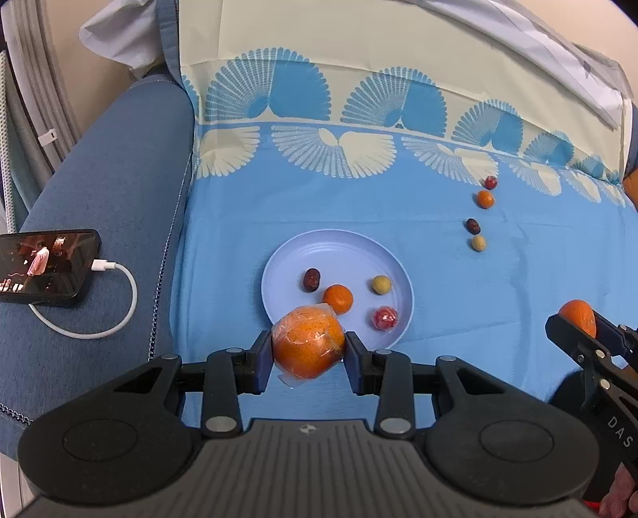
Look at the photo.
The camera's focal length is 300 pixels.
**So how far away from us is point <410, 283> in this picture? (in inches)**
about 15.2 in

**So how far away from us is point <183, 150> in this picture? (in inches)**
about 18.0 in

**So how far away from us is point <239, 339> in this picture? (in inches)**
about 13.5 in

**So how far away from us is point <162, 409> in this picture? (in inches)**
about 2.4 in

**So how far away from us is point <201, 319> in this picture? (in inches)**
about 13.7 in

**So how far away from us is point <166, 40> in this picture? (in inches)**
about 16.3 in

